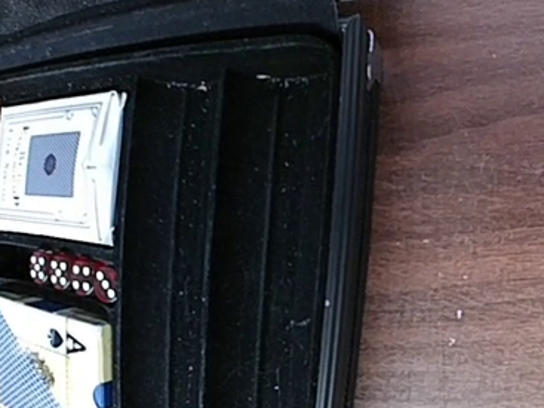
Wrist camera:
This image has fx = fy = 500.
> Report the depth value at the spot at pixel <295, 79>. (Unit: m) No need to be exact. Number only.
0.18
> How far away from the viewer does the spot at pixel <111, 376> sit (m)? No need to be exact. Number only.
0.20
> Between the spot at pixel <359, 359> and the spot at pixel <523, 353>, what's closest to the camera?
spot at pixel <523, 353>
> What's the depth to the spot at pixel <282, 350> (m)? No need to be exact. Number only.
0.18
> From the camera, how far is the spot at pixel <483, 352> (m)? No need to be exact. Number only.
0.16
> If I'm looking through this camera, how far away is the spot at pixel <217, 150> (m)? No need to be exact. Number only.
0.18
